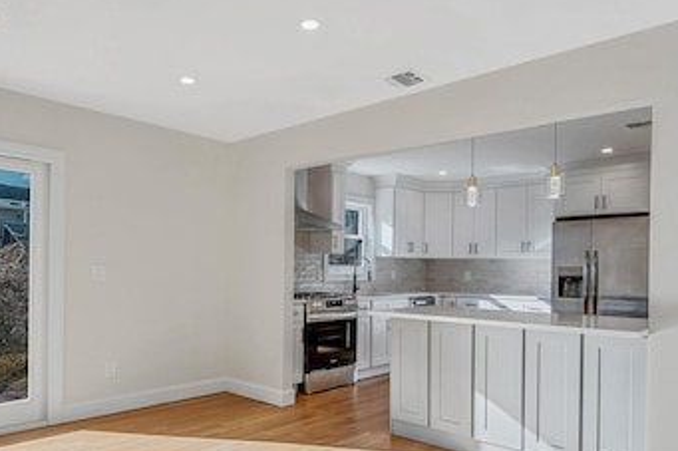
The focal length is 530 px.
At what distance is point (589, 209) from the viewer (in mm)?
6304

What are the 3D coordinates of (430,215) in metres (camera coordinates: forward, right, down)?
(7.66, 1.26, -0.10)

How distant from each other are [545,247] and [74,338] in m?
5.56

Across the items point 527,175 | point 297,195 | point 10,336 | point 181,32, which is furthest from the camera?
point 527,175

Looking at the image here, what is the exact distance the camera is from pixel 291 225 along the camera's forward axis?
4.98m

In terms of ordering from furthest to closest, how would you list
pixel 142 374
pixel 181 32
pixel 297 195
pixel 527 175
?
pixel 527 175
pixel 297 195
pixel 142 374
pixel 181 32

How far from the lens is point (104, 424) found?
3960mm

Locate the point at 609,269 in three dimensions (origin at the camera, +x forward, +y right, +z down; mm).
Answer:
(6066, 2953, 525)

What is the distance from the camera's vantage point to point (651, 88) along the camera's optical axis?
3.08 meters

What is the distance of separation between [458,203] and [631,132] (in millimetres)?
2630

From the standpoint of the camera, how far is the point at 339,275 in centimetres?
679

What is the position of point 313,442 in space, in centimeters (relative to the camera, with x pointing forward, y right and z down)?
(372, -20, 161)

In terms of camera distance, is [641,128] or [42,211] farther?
[641,128]

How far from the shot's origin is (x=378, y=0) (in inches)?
108

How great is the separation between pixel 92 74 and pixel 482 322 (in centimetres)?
316

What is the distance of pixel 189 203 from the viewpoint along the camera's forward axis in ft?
16.8

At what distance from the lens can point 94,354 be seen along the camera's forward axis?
4.22 m

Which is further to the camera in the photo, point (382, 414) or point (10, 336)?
point (382, 414)

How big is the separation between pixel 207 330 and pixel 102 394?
1218 mm

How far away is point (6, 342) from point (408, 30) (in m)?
3.61

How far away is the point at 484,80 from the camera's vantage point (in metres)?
3.70

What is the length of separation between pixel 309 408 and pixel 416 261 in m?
3.92
